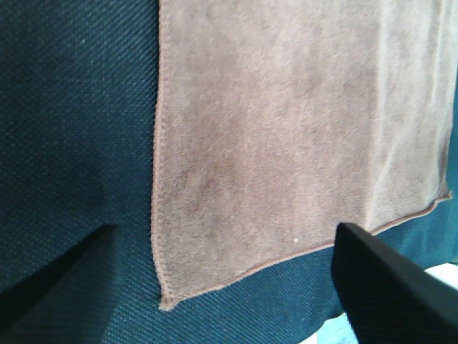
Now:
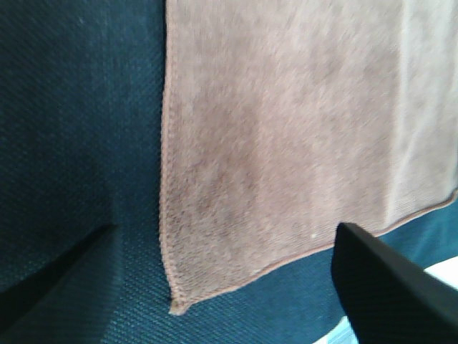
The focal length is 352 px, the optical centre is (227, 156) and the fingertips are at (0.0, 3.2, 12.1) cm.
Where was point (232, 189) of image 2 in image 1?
[219, 194]
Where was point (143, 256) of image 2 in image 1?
[136, 254]
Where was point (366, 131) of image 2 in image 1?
[346, 142]
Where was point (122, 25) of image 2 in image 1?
[120, 45]
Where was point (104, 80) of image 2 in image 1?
[103, 94]
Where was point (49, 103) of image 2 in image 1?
[54, 114]
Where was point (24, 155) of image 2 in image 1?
[30, 160]
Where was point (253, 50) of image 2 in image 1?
[239, 67]
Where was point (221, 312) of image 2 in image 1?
[207, 309]
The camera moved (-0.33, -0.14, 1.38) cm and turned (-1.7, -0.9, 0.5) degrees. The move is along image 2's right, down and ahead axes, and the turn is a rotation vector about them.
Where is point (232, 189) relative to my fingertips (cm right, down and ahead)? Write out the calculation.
Match in image 1: (219, 194)
Lens distortion: small
Without the rotation = (219, 194) rotated by (1.7, 0.9, -0.5) degrees = (225, 184)
Shift in x = 225 - 232 = -7 px, too small to triangulate
Depth ≈ 16.1 cm
Right of the camera = (x - centre x) * depth / focal length = (232 - 227) * 16.1 / 352 = 0.2 cm
Down from the camera = (y - centre y) * depth / focal length = (189 - 156) * 16.1 / 352 = 1.5 cm
Offset = (right, down, depth) - fingertips = (0.2, 1.5, 16.1) - (0.0, 3.2, 12.1) = (0.2, -1.7, 4.0) cm
Is that point where the fingertips would close? no
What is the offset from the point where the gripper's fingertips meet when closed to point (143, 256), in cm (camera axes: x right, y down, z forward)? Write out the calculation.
Match in image 1: (136, 254)
Lens distortion: small
Without the rotation = (136, 254) rotated by (1.7, 0.9, -0.5) degrees = (143, 243)
Shift in y = 243 - 256 = -13 px
Pixels from centre = 243 - 156 = 87 px
Depth = (focal length * move down - pixels from centre * move ahead) / shift = (352 * (-0.14) - 87 * 1.38) / (-13) = (-49.28 - 120.06) / (-13) = -169.34 / (-13) = 13.0 cm
Right of the camera = (x - centre x) * depth / focal length = (143 - 227) * 13.0 / 352 = -3.1 cm
Down from the camera = (y - centre y) * depth / focal length = (256 - 156) * 13.0 / 352 = 3.7 cm
Offset = (right, down, depth) - fingertips = (-3.1, 3.7, 13.0) - (0.0, 3.2, 12.1) = (-3.1, 0.5, 0.9) cm
Is that point where the fingertips would close? maybe
